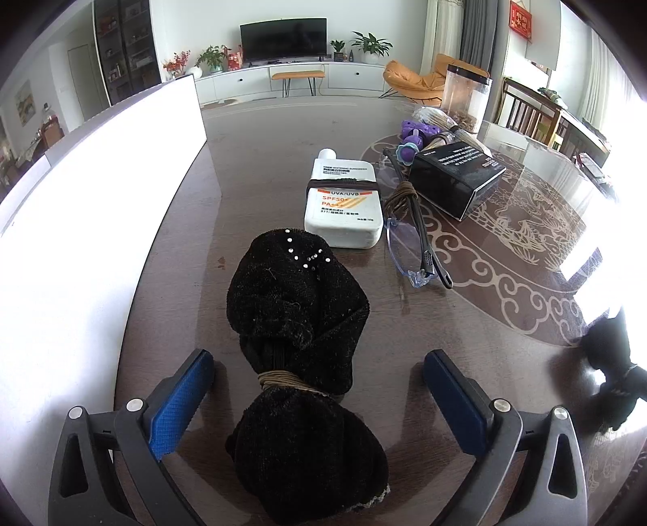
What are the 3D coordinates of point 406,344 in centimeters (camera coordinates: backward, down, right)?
(-11.8, 3.2, 4.5)

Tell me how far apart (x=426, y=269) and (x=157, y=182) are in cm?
20.7

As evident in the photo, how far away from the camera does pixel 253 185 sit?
0.652ft

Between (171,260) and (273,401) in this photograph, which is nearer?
(273,401)

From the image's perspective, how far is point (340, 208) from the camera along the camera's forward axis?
5.92 inches

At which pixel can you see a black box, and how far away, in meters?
(457, 178), 0.150 meters

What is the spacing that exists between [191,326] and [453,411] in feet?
0.435

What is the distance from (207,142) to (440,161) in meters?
0.280

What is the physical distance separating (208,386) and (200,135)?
0.954 ft

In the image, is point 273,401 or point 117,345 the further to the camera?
point 117,345

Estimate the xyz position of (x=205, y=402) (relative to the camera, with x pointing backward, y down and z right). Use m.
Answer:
(-0.101, 0.058, -0.053)

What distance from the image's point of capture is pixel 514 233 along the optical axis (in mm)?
169

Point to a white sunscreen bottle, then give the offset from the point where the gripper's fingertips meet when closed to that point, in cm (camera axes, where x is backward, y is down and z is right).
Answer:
(344,202), offset (-2.4, -8.5, 1.8)

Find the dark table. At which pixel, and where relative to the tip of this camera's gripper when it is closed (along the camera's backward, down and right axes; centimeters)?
[259,162], offset (-9.2, -15.2, -5.7)

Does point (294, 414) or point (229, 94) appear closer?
point (294, 414)

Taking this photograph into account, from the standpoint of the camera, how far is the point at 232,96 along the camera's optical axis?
200.3cm

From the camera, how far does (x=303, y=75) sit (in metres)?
1.733

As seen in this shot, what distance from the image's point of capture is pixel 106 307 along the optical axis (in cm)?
10.3

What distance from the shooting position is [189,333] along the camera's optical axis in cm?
12.1

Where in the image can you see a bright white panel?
(101, 202)

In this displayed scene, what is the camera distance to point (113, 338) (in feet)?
0.345

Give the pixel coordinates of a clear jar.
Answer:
(465, 97)
